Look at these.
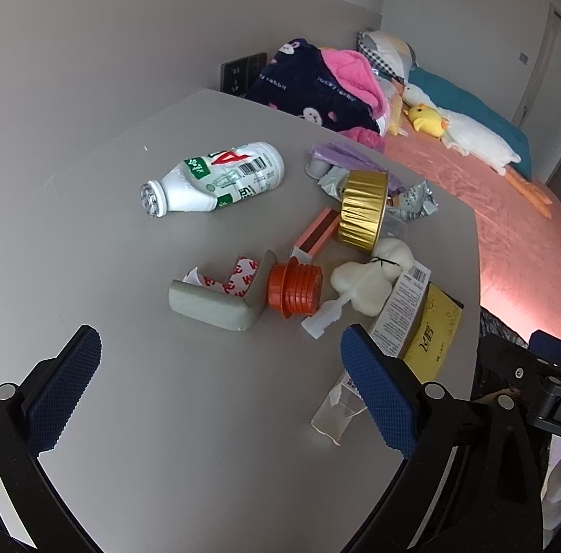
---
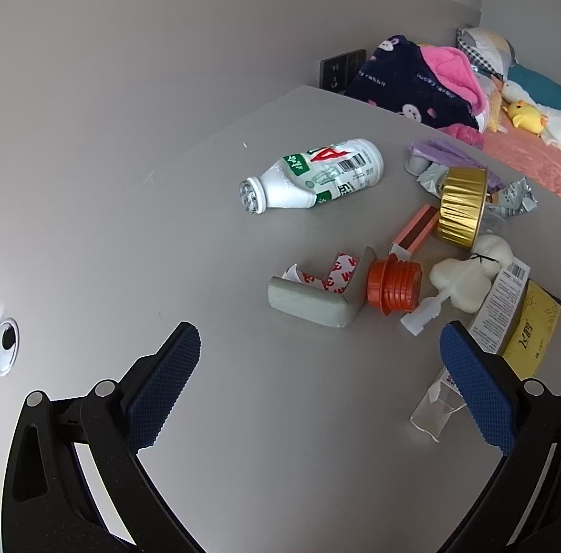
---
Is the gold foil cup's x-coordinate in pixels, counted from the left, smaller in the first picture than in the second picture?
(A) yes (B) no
(A)
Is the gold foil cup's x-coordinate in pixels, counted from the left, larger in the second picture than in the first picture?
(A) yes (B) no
(A)
